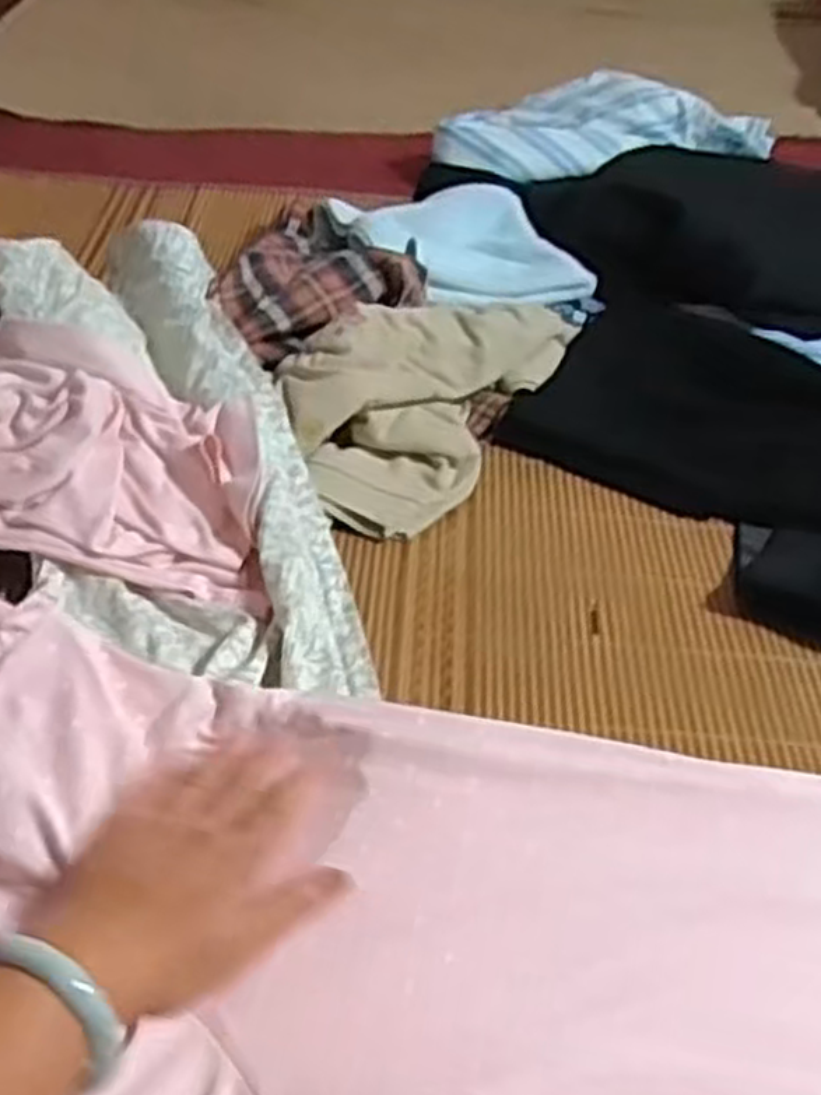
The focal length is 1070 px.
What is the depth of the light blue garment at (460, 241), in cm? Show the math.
Edges: (325, 202), (596, 310)
True size ≈ 26.8 cm
Apparent size = √((596 - 325)² + (310 - 202)²) = 292 px
Distance = focal length × true size / apparent size = 1070 × 26.8 / 292 = 98.2 cm
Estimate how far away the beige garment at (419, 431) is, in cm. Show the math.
Edges: (275, 370), (557, 368)
True size ≈ 22.0 cm
Apparent size = √((557 - 275)² + (370 - 368)²) = 282 px
Distance = focal length × true size / apparent size = 1070 × 22.0 / 282 = 83.5 cm
